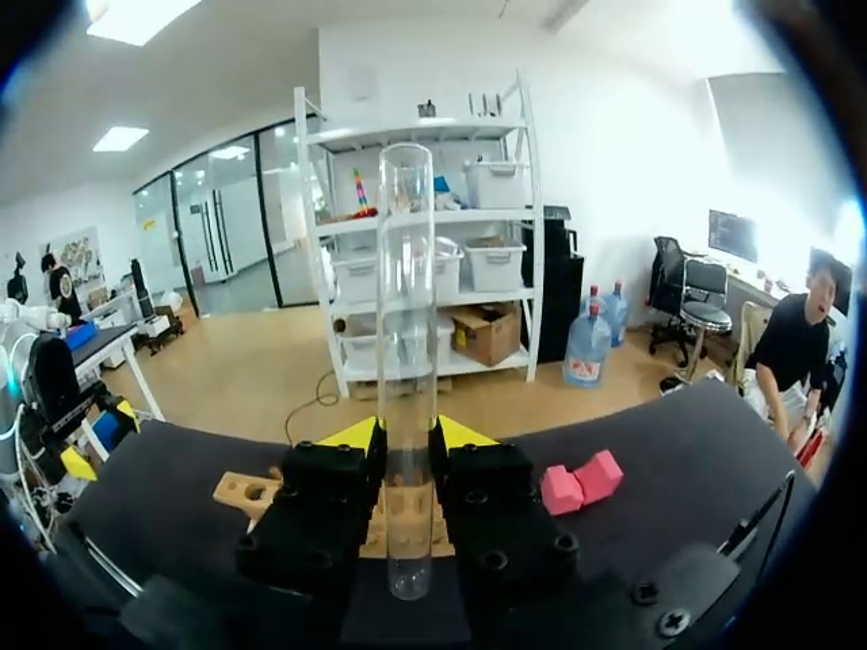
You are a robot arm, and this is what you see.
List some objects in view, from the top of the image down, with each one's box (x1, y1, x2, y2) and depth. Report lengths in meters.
1. white metal shelf: [308, 116, 526, 154]; 1.302 m
2. white plastic bin: [465, 161, 528, 209]; 1.238 m
3. white metal shelf: [316, 210, 534, 237]; 1.293 m
4. white plastic bin: [465, 237, 526, 291]; 1.342 m
5. white plastic bin: [434, 237, 465, 302]; 1.260 m
6. white plastic bin: [332, 249, 377, 302]; 1.363 m
7. blue water jug: [601, 280, 629, 348]; 1.696 m
8. white metal shelf: [331, 287, 534, 317]; 1.441 m
9. brown cardboard box: [448, 303, 522, 367]; 1.478 m
10. blue water jug: [564, 303, 611, 387]; 1.388 m
11. white metal shelf: [343, 347, 530, 382]; 1.594 m
12. pink block: [573, 450, 623, 505]; 0.218 m
13. pink block: [541, 464, 584, 516]; 0.215 m

